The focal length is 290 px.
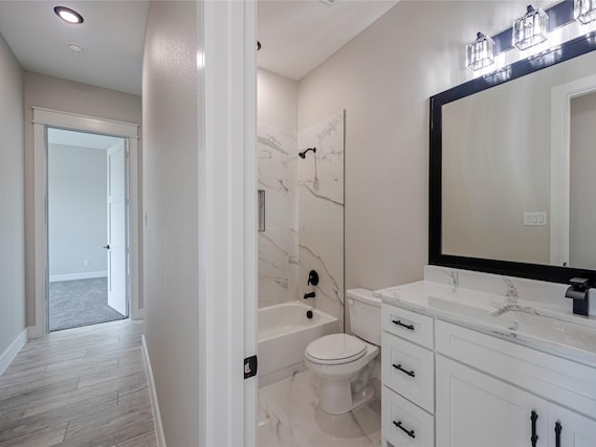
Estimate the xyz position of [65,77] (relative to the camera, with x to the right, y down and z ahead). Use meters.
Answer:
(-2.50, -1.56, 3.15)

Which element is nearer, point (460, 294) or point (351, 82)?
point (460, 294)

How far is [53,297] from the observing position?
4530 millimetres

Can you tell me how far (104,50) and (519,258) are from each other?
3.51 meters

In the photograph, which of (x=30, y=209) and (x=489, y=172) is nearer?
(x=489, y=172)

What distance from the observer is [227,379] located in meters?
0.68

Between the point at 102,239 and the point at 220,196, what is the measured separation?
6.75 meters

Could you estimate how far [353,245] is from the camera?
2423mm

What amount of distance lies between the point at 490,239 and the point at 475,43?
1.04 meters

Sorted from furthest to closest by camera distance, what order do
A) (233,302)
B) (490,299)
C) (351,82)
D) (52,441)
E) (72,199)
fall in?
(72,199)
(351,82)
(52,441)
(490,299)
(233,302)

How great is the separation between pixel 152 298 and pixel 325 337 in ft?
4.06

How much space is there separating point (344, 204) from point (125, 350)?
247 centimetres

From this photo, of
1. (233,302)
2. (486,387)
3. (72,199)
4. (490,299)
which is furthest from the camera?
(72,199)

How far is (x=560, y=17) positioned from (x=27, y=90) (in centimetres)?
430

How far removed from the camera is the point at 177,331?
1138 mm

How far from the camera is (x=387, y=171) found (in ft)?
6.92

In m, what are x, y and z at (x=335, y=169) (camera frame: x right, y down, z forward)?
(0.34, -0.48, 2.58)

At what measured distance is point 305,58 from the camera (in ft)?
8.75

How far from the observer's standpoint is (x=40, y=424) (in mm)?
1790

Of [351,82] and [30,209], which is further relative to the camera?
[30,209]

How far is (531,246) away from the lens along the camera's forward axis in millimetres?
1380

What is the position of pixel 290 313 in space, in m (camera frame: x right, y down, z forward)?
(-0.07, 0.92, 2.97)

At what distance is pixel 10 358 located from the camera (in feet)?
8.31
